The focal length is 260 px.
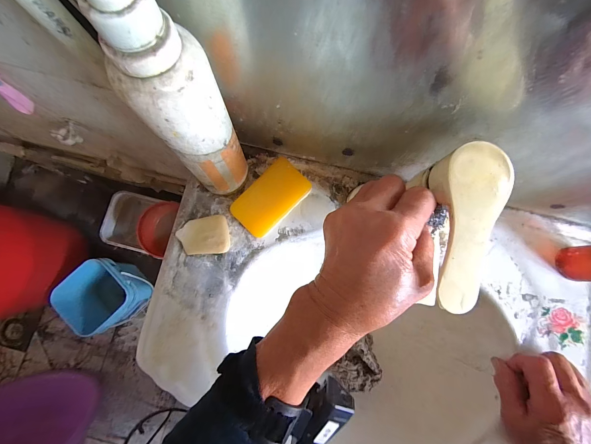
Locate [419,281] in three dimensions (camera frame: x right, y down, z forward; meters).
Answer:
(0.093, 0.044, 0.195)

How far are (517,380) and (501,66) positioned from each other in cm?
35.9

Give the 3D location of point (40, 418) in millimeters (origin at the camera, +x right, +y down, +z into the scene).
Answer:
(-876, 671, 896)

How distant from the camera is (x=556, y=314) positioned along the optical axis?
347 mm

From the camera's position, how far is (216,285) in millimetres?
342

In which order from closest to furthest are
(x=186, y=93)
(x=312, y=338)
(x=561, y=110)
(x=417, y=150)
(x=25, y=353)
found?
(x=186, y=93) < (x=312, y=338) < (x=417, y=150) < (x=561, y=110) < (x=25, y=353)

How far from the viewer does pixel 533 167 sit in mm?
437

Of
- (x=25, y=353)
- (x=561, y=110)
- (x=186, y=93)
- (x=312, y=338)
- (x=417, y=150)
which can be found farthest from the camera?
(x=25, y=353)

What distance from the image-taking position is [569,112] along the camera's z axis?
0.391 m

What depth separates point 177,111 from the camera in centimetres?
17.6

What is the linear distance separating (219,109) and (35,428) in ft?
4.349

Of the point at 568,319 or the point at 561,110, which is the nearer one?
the point at 568,319

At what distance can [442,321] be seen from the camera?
0.436 metres

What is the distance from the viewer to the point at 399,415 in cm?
38.3

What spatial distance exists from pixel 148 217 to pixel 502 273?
93.6cm

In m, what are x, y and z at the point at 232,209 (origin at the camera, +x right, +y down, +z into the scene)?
(-0.082, -0.017, 0.341)

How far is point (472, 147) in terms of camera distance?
20.5cm

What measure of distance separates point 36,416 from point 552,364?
140.6 cm

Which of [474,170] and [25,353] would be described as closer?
[474,170]

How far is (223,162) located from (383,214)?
16.9 cm

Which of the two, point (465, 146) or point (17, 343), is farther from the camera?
point (17, 343)

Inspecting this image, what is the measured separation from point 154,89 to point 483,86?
0.263 metres

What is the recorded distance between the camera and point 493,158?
0.205 m
